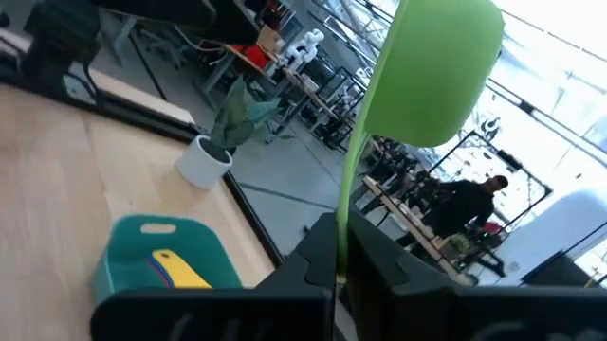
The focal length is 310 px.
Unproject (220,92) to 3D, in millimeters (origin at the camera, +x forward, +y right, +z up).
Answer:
(4333, -1196, 1135)

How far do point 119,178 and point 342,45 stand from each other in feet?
16.804

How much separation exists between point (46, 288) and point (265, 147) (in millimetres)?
3787

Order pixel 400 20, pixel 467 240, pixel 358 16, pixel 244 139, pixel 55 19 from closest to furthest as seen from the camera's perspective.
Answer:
pixel 400 20, pixel 55 19, pixel 244 139, pixel 467 240, pixel 358 16

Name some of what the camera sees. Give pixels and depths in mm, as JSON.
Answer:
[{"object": "teal basket", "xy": [156, 247], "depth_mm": 397}, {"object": "green spatula", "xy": [436, 66], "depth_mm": 110}]

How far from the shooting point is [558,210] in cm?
328.7

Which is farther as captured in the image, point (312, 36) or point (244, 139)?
point (312, 36)

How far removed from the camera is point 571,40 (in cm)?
320.2

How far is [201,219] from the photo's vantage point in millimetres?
567

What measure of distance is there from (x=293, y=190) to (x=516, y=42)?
10.318ft

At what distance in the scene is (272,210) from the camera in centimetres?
287.5

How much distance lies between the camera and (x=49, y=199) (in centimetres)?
37.7

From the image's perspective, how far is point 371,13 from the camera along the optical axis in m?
5.056

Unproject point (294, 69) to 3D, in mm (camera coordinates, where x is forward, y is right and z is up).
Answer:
(3769, -128, 1267)

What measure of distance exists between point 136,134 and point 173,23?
0.523 metres

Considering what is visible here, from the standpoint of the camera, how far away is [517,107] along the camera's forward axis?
11.819 ft

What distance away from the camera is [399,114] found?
0.117 meters

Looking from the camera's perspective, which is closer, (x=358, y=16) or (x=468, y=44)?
(x=468, y=44)
